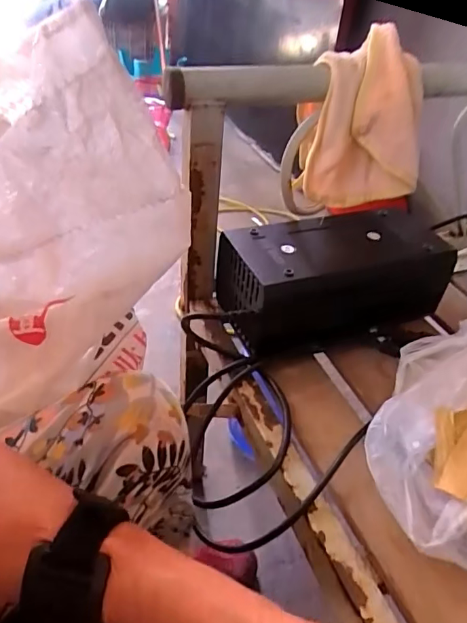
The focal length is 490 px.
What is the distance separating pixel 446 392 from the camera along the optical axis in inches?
14.34

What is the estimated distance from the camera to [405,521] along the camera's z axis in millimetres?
330

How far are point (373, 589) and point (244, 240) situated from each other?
11.81 inches

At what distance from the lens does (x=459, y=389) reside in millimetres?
366

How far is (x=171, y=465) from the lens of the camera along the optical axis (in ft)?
0.99

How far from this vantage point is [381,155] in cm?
45.7

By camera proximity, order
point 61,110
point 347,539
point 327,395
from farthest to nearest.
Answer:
point 327,395, point 347,539, point 61,110

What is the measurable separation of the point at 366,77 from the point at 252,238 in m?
0.17

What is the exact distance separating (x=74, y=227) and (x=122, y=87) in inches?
4.23

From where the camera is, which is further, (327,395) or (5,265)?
(327,395)

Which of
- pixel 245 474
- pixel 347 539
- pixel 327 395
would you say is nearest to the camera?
pixel 347 539

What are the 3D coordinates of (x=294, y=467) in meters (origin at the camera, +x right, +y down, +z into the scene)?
(0.046, 0.119, 0.377)

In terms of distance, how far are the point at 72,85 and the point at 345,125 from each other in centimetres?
25.1

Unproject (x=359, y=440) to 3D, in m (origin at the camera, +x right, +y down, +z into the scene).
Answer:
(0.098, 0.100, 0.385)

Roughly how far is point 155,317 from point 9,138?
77.6cm

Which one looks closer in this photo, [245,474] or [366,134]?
[366,134]

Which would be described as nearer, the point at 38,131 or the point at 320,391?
the point at 38,131

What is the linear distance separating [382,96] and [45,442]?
0.37 m

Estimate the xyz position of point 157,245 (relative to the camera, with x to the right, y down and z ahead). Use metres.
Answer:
(-0.053, -0.046, 0.345)

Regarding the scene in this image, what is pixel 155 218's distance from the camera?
0.33m

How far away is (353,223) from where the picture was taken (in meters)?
0.50

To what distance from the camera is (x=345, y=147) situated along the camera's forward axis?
447mm

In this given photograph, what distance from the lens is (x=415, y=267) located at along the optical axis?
0.46 meters
